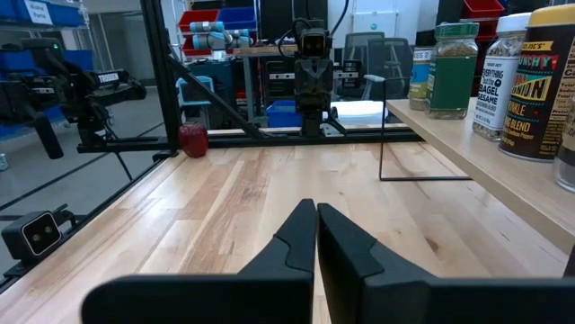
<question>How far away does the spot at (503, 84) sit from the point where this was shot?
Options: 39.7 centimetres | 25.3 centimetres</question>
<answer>25.3 centimetres</answer>
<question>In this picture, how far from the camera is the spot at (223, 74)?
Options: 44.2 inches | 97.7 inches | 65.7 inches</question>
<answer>97.7 inches</answer>
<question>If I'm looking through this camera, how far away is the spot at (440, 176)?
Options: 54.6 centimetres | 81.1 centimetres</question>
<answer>54.6 centimetres</answer>
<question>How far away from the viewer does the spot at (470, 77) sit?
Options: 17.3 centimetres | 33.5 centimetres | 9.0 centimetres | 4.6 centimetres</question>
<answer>33.5 centimetres</answer>
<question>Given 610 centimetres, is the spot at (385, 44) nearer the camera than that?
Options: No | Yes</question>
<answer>Yes</answer>
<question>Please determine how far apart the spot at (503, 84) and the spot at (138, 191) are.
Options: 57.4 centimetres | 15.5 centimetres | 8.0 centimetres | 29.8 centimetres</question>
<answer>57.4 centimetres</answer>
